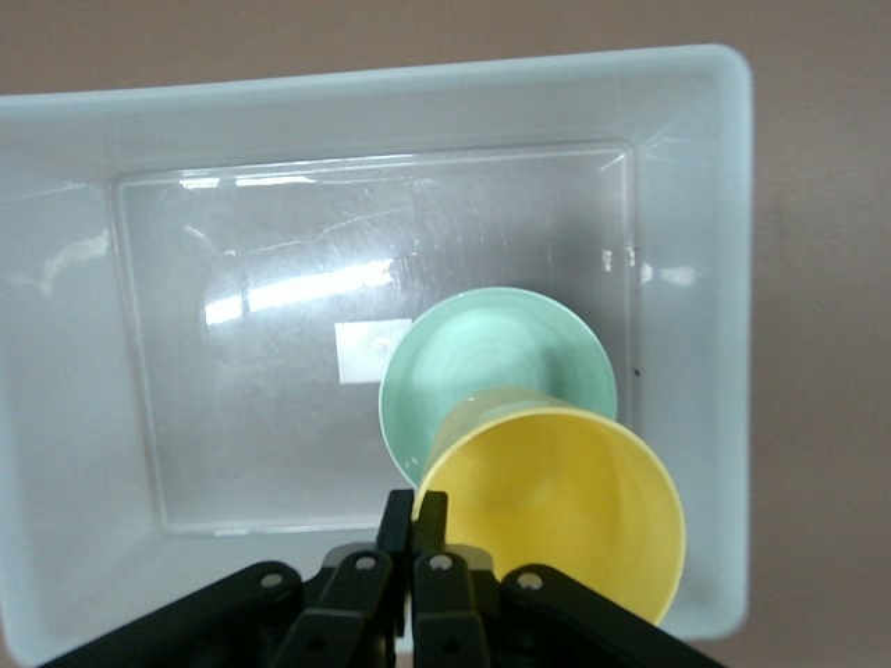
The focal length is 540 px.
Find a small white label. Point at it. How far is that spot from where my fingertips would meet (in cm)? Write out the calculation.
Where the fingertips would meet: at (415, 543), depth: about 16.4 cm
Small white label: at (369, 350), depth: about 31.7 cm
Ahead = object depth - fingertip depth = 31.7 - 16.4 = 15.3 cm
Right of the fingertips: about -3.7 cm
Down from the fingertips: about -5.6 cm
Straight-line distance = sqrt(ahead^2 + right^2 + down^2) = sqrt(15.3^2 + (-3.7)^2 + (-5.6)^2) = 16.7 cm
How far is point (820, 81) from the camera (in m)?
0.299
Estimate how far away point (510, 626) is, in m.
0.108
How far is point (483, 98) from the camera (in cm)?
22.5
